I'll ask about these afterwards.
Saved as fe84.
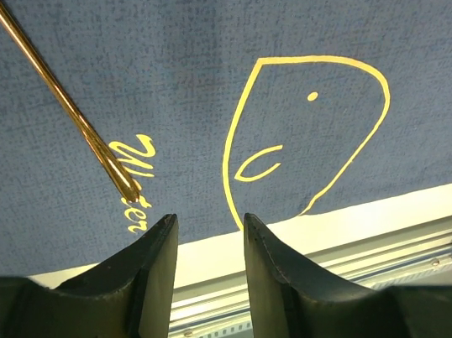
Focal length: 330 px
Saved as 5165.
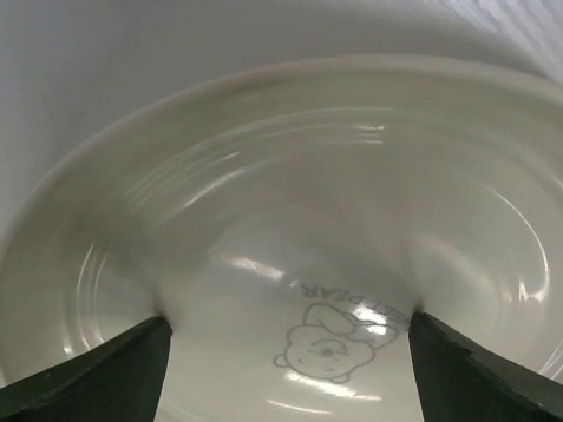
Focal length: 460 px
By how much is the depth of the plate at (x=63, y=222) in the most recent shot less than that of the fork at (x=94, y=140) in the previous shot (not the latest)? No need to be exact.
0.05 metres
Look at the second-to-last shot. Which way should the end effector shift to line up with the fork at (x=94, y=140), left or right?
left
